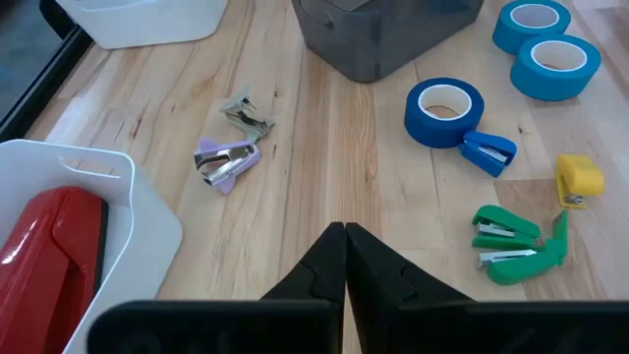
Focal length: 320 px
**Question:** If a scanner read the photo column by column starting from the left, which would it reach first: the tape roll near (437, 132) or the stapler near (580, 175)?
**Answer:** the tape roll

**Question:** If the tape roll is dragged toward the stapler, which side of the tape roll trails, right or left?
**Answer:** left

